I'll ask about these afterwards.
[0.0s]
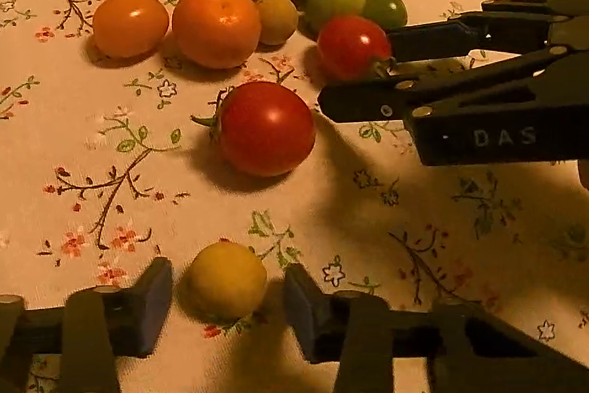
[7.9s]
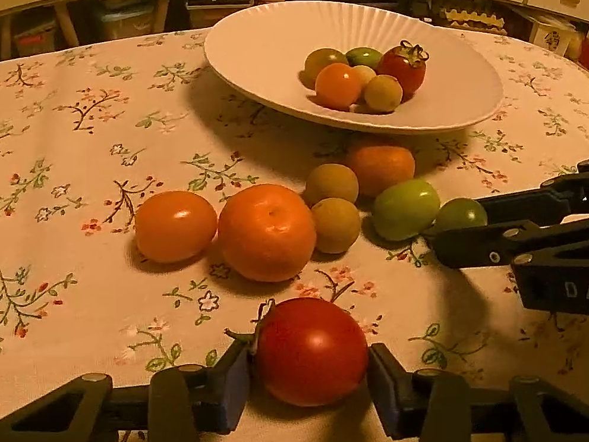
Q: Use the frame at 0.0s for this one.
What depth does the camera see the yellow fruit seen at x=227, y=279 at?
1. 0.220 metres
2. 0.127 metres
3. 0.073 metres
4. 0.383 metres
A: 2
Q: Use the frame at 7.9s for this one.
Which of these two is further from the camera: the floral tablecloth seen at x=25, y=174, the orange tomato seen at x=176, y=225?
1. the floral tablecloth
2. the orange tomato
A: 1
